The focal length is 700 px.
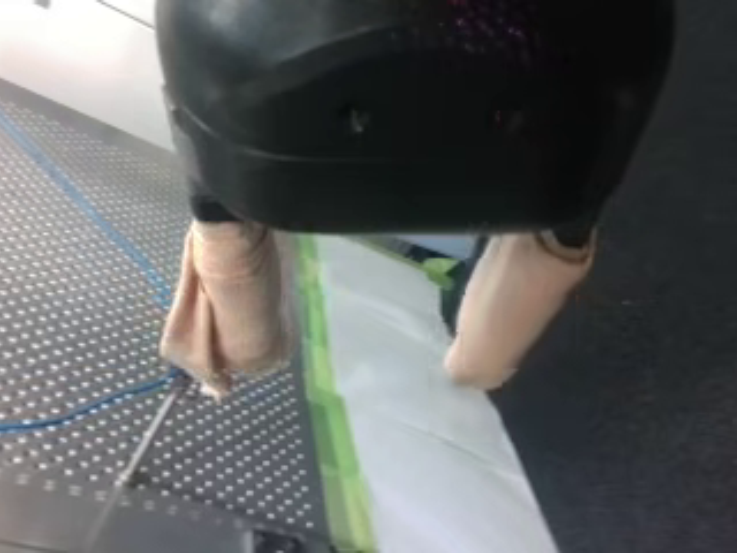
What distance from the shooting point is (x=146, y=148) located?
1056 millimetres

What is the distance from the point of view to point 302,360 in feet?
2.749

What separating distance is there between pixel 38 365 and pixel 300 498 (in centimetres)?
27.0

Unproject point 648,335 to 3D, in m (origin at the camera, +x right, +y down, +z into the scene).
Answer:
(0.344, 0.073, 0.882)

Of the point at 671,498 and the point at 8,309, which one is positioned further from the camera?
the point at 671,498

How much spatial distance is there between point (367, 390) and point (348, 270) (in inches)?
11.06

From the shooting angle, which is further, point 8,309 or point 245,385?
point 245,385

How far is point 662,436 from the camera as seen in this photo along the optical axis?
2.637ft

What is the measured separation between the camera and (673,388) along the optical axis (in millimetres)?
821

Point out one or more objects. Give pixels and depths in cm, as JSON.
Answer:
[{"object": "thin post", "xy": [139, 445], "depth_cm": 55.6}]

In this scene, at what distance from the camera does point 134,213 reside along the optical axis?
0.898 metres

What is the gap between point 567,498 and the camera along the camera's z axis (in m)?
0.870

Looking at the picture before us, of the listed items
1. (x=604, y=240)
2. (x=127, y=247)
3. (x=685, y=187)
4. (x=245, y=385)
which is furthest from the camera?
(x=604, y=240)

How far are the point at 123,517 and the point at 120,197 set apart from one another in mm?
490

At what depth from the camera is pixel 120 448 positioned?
59.1cm

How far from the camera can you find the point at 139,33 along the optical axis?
1.381m

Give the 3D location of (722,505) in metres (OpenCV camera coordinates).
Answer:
(0.349, 0.227, 0.706)

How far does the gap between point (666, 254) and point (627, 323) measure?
0.325 feet
